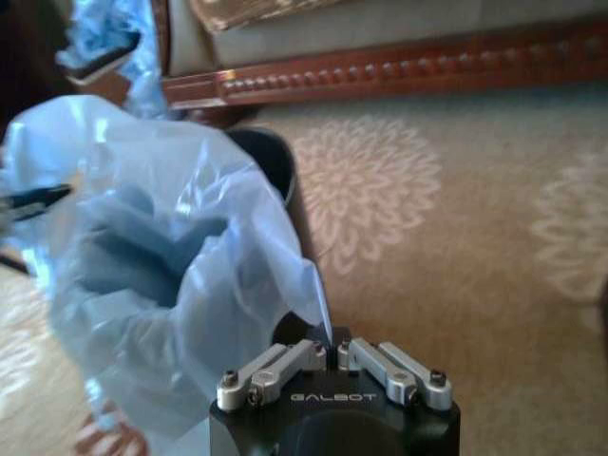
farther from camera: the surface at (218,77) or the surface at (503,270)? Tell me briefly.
The surface at (218,77) sits farther back.
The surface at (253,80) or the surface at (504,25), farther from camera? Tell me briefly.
The more distant is the surface at (253,80).
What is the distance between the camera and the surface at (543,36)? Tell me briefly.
About 56 centimetres from the camera.
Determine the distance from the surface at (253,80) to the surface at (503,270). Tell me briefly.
Straight line: 70 centimetres.
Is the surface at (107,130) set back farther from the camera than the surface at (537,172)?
no
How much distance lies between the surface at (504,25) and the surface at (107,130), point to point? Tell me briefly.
~67 centimetres
